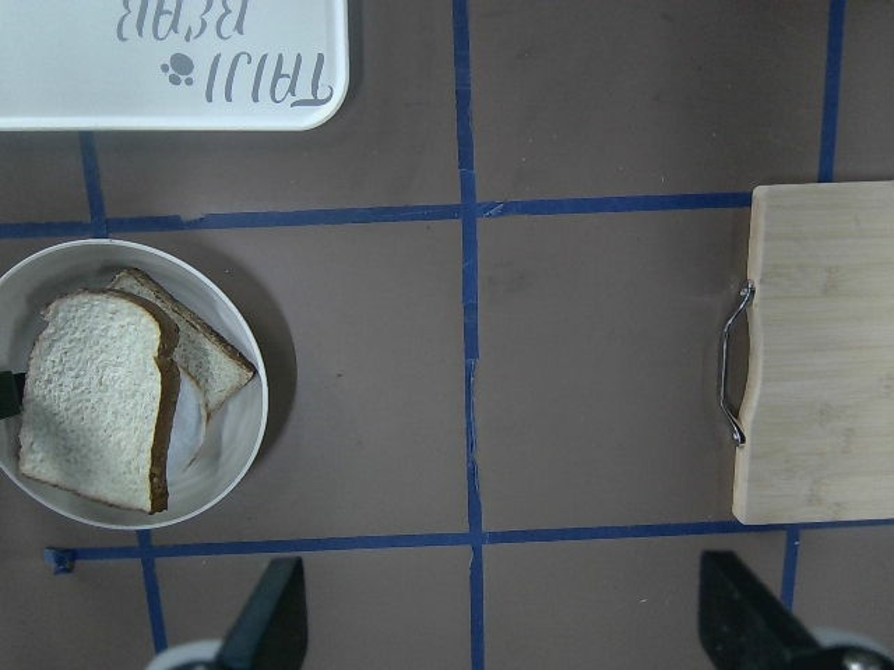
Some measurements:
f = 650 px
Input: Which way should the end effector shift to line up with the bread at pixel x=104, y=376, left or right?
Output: left
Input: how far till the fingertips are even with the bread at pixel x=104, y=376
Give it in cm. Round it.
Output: 25
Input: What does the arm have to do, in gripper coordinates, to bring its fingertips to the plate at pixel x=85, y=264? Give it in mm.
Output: 250 left, 74 up and 272 forward
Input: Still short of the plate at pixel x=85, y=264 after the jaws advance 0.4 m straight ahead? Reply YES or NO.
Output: NO.
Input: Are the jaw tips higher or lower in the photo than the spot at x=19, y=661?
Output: Higher.
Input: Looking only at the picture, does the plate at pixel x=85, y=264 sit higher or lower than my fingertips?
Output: Higher.
